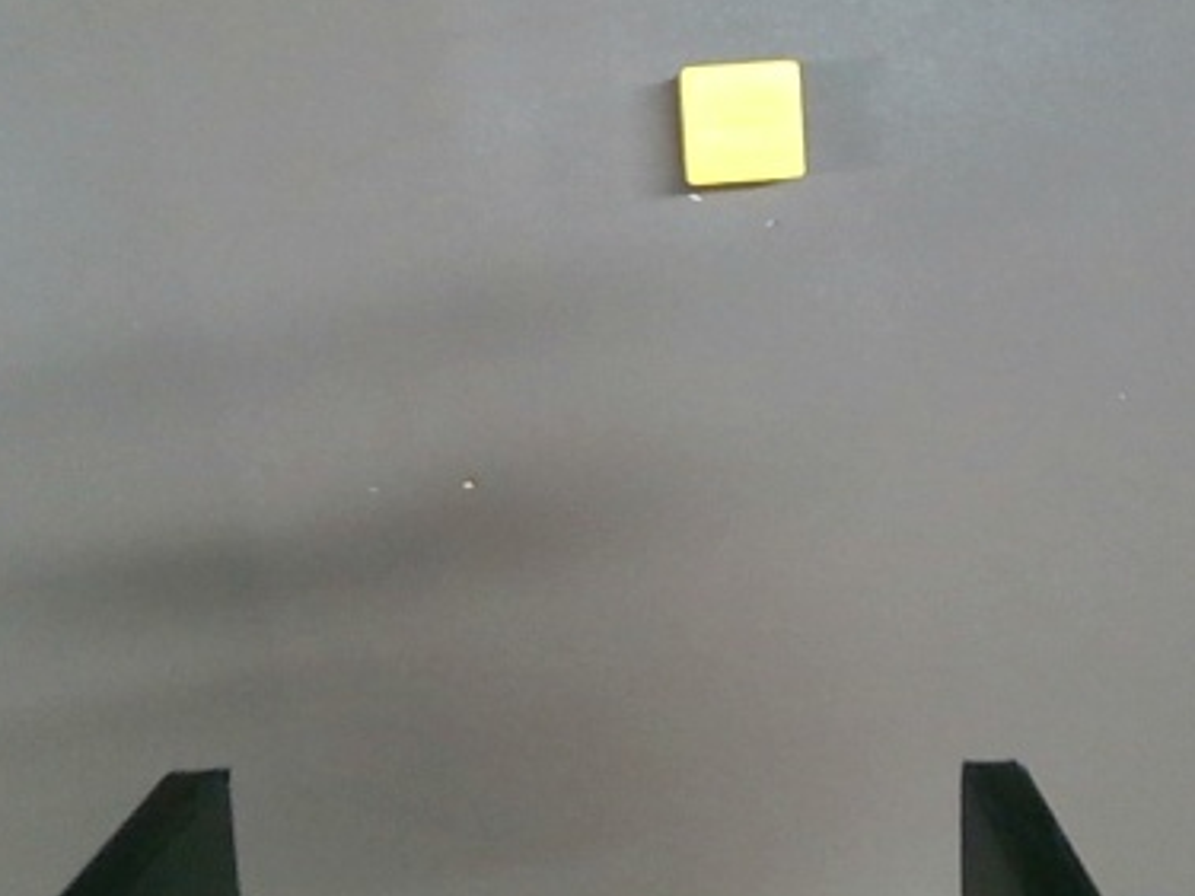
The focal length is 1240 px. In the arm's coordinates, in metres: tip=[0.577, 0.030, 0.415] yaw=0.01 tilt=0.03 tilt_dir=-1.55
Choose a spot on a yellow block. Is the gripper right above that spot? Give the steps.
Yellow block: pixel (740, 110)
Going straight down, the gripper lands at: (647, 341)
Error right in the picture ≈ 0.041 m
Error up in the picture ≈ 0.104 m
Picture right, in the arm's axes = (cos(yaw), sin(yaw)) = (cos(0.01), sin(0.01)) = (1.000, 0.010)
Picture up, in the arm's axes = (-sin(yaw), cos(yaw)) = (-0.010, 1.000)
Move = error right × picture right + error up × picture up = 0.041 × (1.000, 0.010) + 0.104 × (-0.010, 1.000) = (0.040, 0.104) m
New position = tip + move = (0.577, 0.030) + (0.040, 0.104) = (0.617, 0.134) m
Distance to move = √(0.040² + 0.104²) = 0.111 m
Lined up (within 0.02 m)? 0.111 ≥ 0.02, so no
